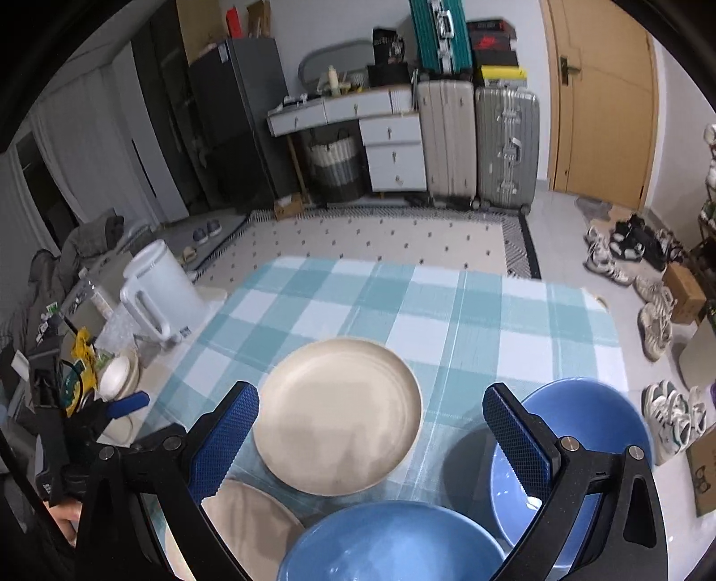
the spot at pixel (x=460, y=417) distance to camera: 305 mm
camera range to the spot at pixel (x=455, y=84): 1106 mm
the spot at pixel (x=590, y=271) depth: 1086 mm
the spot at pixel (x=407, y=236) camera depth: 1518 mm
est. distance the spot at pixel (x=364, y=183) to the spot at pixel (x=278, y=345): 1821 mm
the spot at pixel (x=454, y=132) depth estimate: 1337 mm
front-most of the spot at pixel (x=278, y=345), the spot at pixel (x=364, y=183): the spot at pixel (x=278, y=345)
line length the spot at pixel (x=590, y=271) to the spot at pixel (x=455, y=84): 1261 mm
